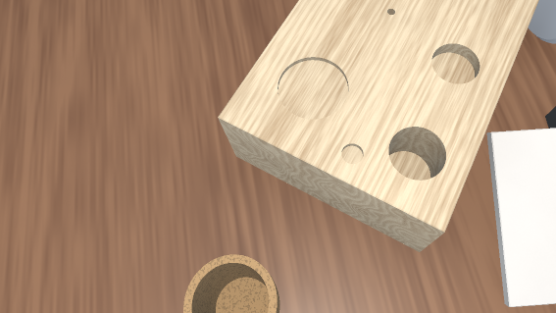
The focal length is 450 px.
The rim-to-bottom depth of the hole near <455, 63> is 0.01 m.
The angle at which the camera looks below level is 69°.
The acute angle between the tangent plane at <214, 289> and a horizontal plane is 85°.
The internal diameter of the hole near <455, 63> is 0.03 m.
